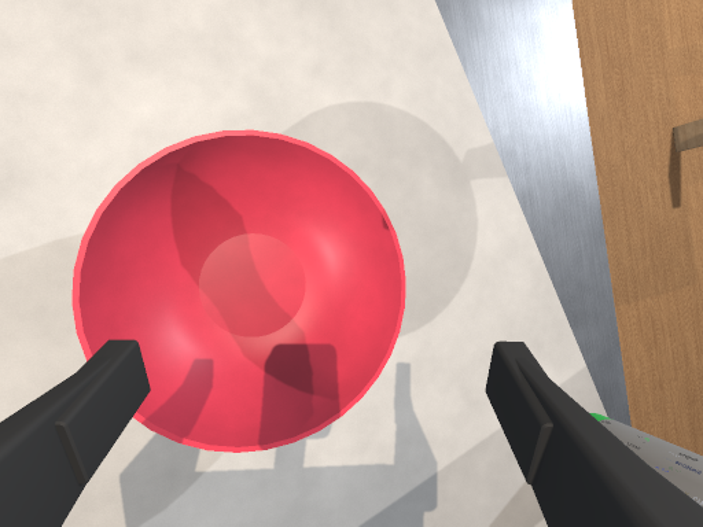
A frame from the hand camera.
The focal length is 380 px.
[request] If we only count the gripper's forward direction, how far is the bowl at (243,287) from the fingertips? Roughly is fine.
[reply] Looking down the gripper's axis, the fingertips are behind the bowl by 136 mm.
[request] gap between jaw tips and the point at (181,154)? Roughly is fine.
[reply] Measured at the fingertips, my distance to the point at (181,154) is 147 mm.
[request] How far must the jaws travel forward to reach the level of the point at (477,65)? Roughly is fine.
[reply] The along-axis distance from the fingertips to the point at (477,65) works out to 265 mm.
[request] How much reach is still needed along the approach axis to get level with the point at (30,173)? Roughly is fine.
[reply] The gripper's remaining advance to be level with the point at (30,173) is 135 mm.
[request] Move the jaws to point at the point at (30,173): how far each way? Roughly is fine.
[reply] Lining up the fingers on the point at (30,173) means moving them 182 mm to the left and 36 mm up.
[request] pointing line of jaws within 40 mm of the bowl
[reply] No.
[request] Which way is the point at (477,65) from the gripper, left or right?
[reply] From the hand's current position, the point at (477,65) is to the right.
